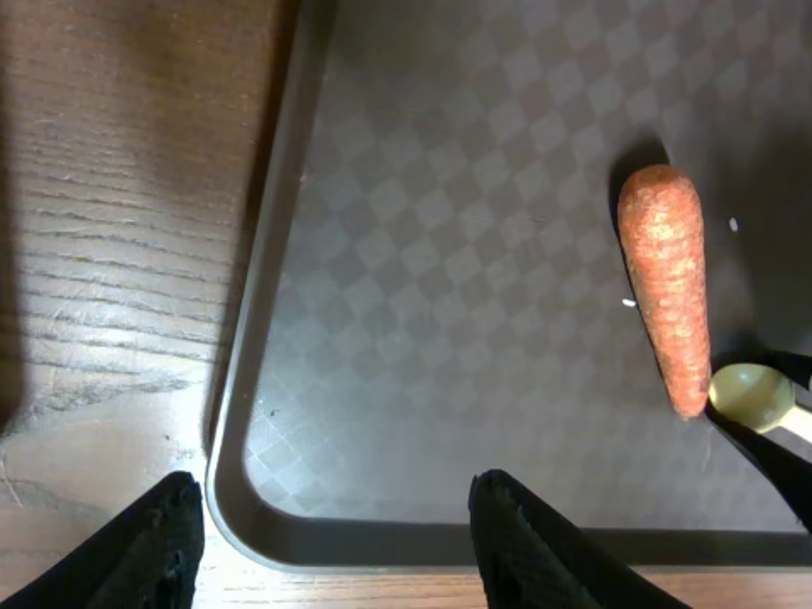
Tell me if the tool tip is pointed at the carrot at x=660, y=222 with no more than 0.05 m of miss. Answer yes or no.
no

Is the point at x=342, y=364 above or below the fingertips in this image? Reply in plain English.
The point at x=342, y=364 appears above the fingertips in the image.

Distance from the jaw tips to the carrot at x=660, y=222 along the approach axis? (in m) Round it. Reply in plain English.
The approach-axis offset between the TCP and the carrot at x=660, y=222 is 0.11 m.

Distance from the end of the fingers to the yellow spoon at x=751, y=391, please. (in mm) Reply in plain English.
The distance from the fingertips to the yellow spoon at x=751, y=391 is 246 mm.

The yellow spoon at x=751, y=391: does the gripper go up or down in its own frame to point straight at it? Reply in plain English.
In the end effector's frame, pointing straight at the yellow spoon at x=751, y=391 requires the gripper to move down.

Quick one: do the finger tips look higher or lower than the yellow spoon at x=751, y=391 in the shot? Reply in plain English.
The finger tips are lower in the shot.

